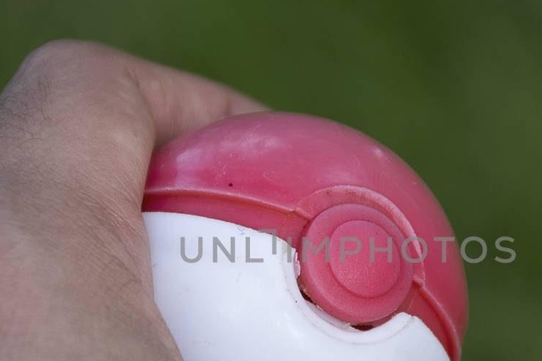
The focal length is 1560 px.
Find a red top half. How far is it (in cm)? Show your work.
Location: (325, 215)
Opposite edges: (182, 135), (465, 291)
Span in the image = sqrt((465 - 182)^2 + (291 - 135)^2) = 323 px
True span: about 6.0 cm
Depth = focal length * true span / span in the image = 1560 * 6.0 / 323 = 29.0 cm
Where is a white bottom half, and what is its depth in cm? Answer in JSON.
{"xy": [279, 335], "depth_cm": 27.8}
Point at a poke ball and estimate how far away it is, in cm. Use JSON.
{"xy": [304, 273], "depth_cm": 28.1}
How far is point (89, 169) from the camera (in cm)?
27.8
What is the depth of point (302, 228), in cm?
28.6
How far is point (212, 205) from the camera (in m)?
0.29
